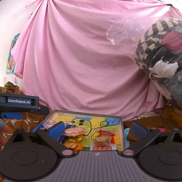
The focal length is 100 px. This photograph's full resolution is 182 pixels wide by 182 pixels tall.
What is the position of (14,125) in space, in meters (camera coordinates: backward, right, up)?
(-0.327, -0.322, -0.136)

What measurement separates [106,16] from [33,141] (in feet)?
2.133

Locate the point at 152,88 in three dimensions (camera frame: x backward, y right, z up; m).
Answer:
(-0.497, 0.336, 0.018)

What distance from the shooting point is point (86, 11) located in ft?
1.657

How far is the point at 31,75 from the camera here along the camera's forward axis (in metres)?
0.566

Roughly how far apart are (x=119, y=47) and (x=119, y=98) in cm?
25.9

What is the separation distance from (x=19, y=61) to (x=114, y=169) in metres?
0.785

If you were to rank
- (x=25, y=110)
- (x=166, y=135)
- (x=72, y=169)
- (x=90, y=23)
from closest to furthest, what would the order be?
(x=72, y=169) → (x=166, y=135) → (x=25, y=110) → (x=90, y=23)

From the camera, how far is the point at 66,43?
1.813 feet

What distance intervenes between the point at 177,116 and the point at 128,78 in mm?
333

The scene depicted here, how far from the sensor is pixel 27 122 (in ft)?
1.226

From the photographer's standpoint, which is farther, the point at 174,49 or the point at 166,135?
the point at 174,49

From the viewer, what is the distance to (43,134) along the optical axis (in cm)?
7.4

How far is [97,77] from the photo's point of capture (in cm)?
54.0

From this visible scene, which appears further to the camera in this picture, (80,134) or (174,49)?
(80,134)

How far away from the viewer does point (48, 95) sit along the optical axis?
1.791ft

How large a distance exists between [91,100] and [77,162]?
0.476 metres

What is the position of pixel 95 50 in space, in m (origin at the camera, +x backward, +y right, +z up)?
(-0.534, 0.024, 0.224)

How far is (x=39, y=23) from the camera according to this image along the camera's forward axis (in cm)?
54.9

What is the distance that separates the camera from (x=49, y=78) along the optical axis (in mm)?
562

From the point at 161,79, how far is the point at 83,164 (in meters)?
0.403

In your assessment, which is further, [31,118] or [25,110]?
[31,118]

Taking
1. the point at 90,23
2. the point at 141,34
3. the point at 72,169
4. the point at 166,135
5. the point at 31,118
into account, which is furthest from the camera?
the point at 90,23
